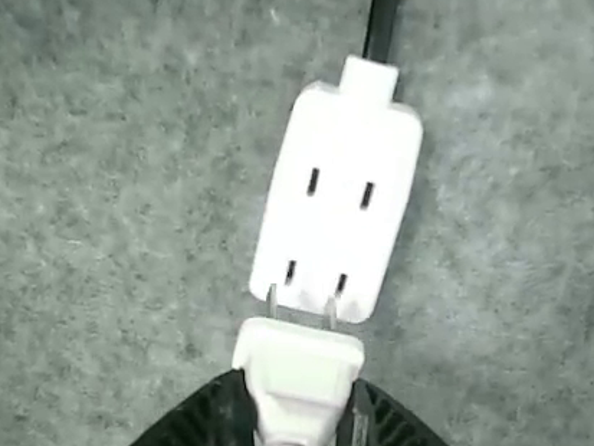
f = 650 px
What's the white outlet block's width? Measure in inches. Digits only.
1.2
Estimate the distance that separates the white outlet block at (341,215) and the white two-prong plug at (294,366). Measure in inches. Digits only.
1.3
The white outlet block length? Measure in inches. Digits only.
2.1
